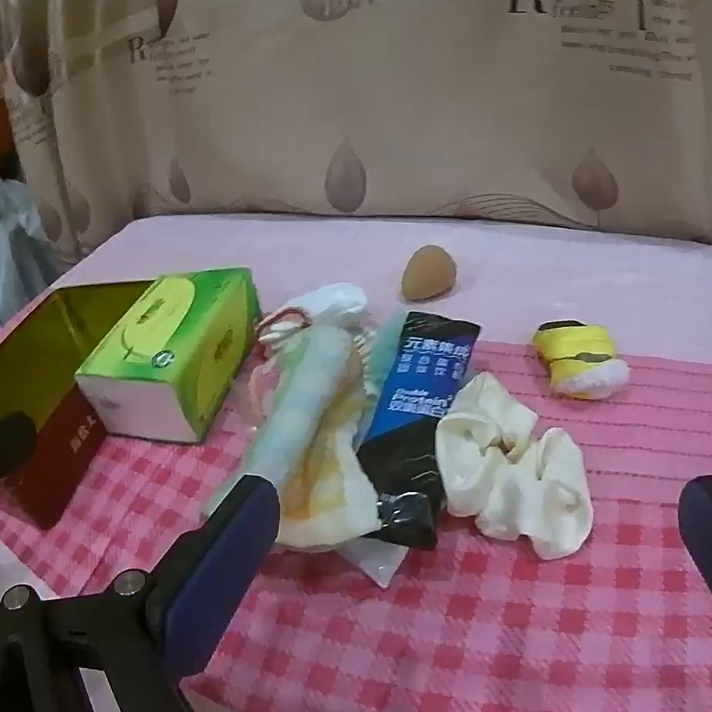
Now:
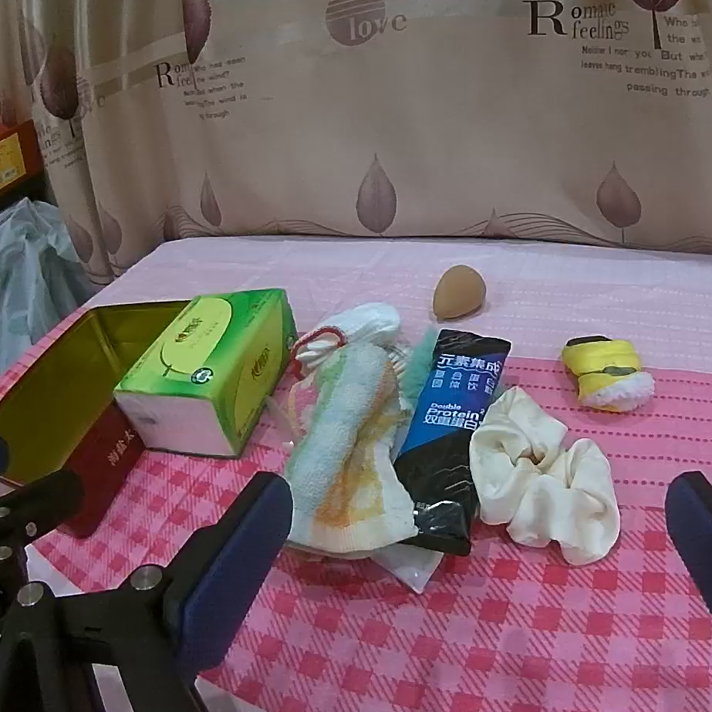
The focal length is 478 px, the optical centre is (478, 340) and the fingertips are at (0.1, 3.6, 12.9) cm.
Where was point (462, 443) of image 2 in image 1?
[428, 432]
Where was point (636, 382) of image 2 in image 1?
[611, 369]
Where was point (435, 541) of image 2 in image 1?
[400, 535]
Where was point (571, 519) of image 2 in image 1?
[542, 512]
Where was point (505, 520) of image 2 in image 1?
[473, 512]
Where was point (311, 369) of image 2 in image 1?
[274, 351]
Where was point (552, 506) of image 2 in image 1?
[522, 498]
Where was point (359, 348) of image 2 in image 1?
[322, 330]
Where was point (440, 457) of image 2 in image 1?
[405, 446]
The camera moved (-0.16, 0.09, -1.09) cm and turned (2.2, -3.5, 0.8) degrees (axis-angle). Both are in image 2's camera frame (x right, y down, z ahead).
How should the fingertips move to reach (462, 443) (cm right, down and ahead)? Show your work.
Same point in image 1: (428, 432)
Lens distortion: small
Without the rotation = (428, 432) rotated by (-2.2, 3.5, -0.8) degrees = (459, 451)
Shift in y = 451 - 443 = 8 px, too small to triangulate
Depth: about 24.4 cm
Right of the camera = (x - centre x) * depth / focal length = (462 - 478) * 24.4 / 478 = -0.8 cm
Down from the camera = (y - centre y) * depth / focal length = (443 - 340) * 24.4 / 478 = 5.3 cm
From the fingertips = (right, down, depth) - fingertips = (-0.8, 5.3, 24.4) - (0.1, 3.6, 12.9) = (-0.9, 1.7, 11.5) cm
Between the fingers? no
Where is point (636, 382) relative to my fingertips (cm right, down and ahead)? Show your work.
Same point in image 1: (611, 369)
Lens distortion: small
Without the rotation = (611, 369) rotated by (-2.2, 3.5, -0.8) degrees = (644, 386)
Shift in x = 644 - 636 = 8 px, too small to triangulate
Depth: about 29.4 cm
Right of the camera: about 10.2 cm
Down from the camera: about 2.7 cm
From the fingertips = (right, down, depth) - fingertips = (10.2, 2.7, 29.4) - (0.1, 3.6, 12.9) = (10.1, -0.9, 16.5) cm
Between the fingers? no
